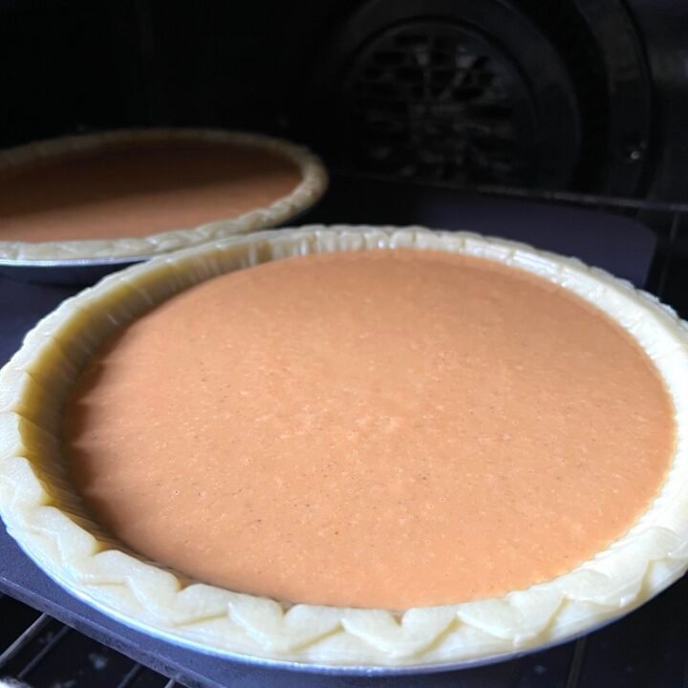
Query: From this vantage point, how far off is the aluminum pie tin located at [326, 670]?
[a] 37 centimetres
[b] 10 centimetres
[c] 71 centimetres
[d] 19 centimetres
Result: [a]
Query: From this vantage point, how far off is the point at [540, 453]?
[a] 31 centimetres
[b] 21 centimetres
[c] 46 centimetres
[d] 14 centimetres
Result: [c]
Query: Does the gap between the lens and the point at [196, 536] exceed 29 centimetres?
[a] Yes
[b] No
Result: [a]
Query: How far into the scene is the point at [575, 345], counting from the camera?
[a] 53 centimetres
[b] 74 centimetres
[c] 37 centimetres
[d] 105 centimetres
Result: [a]
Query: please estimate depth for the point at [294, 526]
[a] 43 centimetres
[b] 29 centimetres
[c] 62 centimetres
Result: [a]
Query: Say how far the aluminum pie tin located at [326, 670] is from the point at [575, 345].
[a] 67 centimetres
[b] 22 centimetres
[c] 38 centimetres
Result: [b]
